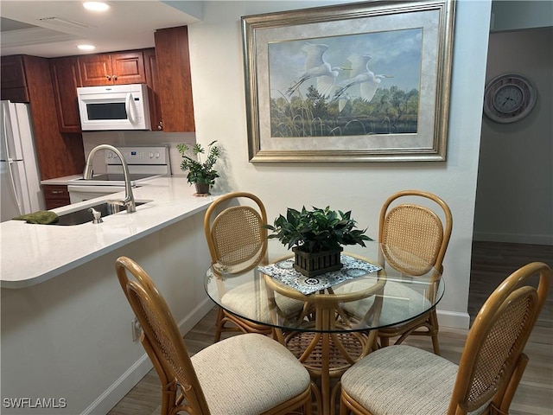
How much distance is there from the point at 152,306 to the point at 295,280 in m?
0.70

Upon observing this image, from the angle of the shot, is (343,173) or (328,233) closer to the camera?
(328,233)

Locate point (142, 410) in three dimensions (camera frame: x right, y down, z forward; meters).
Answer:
(-0.67, 1.01, 1.87)

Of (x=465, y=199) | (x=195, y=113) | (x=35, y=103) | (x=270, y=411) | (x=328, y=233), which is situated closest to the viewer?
(x=270, y=411)

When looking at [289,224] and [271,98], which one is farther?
[271,98]

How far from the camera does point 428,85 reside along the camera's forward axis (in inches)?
90.3

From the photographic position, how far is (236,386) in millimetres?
1312

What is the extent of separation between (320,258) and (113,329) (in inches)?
45.6

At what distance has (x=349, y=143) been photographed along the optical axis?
2520 millimetres

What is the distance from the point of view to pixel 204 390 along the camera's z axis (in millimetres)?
1306

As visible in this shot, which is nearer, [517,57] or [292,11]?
[292,11]

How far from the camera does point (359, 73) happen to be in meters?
2.40

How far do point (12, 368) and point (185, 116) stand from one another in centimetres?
207

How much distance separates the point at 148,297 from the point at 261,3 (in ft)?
7.33

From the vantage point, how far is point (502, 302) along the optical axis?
0.93 m

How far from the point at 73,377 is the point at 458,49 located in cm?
266

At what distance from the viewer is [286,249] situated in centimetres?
212

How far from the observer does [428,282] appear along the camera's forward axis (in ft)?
5.51

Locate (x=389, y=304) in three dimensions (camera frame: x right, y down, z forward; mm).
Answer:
(445, 384, 1487)

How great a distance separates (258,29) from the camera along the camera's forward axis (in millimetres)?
2543

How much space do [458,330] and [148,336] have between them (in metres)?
2.14

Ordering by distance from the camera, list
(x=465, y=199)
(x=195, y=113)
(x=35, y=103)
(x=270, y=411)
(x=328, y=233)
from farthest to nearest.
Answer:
(x=35, y=103) → (x=195, y=113) → (x=465, y=199) → (x=328, y=233) → (x=270, y=411)

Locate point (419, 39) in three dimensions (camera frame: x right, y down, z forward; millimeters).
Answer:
(858, -1008, 2258)
